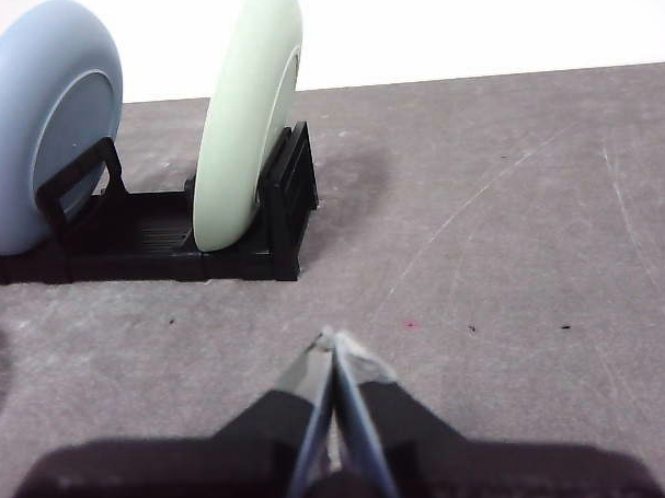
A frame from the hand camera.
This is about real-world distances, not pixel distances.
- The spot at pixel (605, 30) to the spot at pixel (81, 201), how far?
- Approximately 0.695 meters
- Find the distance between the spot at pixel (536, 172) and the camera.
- Approximately 0.465 meters
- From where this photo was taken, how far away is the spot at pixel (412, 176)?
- Approximately 0.489 meters
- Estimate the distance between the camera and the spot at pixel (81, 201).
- Approximately 0.439 meters
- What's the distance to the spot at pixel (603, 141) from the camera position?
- Approximately 0.503 meters
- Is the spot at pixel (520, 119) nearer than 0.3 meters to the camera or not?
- No
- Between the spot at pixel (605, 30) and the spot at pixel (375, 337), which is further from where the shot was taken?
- The spot at pixel (605, 30)
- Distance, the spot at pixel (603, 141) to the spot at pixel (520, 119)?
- Approximately 0.101 meters
